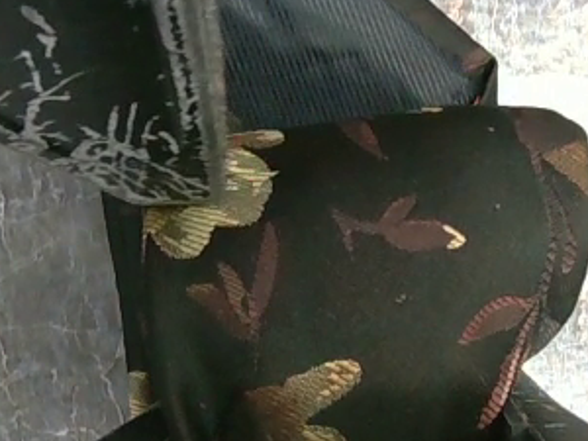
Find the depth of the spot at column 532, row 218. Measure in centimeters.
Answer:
9.9cm
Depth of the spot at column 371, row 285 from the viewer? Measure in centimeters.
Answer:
9.6cm
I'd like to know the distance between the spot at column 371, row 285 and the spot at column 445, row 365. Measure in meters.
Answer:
0.014m
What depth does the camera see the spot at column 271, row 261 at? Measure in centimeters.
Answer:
9.7cm
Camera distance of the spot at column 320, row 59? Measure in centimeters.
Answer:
15.2cm
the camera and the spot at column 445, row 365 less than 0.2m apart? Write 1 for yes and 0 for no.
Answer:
1
